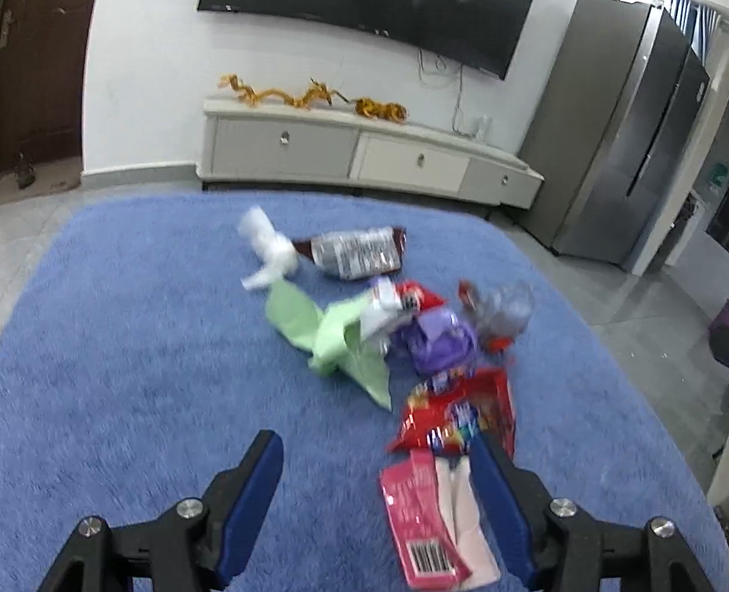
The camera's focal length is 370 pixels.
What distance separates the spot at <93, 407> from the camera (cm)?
16.8
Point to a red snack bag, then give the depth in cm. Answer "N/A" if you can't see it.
<456, 414>, 19.9 centimeters
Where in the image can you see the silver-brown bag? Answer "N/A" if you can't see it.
<357, 251>
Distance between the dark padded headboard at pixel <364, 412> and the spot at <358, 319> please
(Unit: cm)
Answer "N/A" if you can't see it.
N/A
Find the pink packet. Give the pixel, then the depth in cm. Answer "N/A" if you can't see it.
<433, 524>, 14.8 centimeters
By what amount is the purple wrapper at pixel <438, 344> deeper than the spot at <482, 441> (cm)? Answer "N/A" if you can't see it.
13.8
